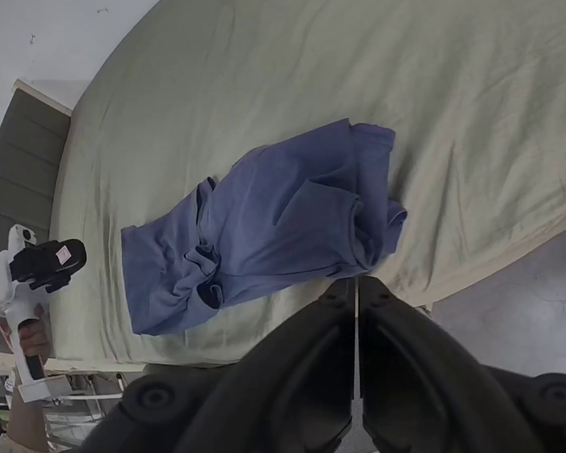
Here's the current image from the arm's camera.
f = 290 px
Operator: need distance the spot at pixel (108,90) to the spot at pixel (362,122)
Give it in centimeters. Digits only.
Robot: 94.1
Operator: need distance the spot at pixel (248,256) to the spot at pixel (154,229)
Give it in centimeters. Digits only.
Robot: 22.5
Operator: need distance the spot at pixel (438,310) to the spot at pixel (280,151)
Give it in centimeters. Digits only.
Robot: 55.4
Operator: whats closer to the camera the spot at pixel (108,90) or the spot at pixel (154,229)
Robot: spot at pixel (154,229)
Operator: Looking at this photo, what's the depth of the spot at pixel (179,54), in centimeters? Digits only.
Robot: 54.7
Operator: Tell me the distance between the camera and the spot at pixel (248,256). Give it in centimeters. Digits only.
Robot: 27.1
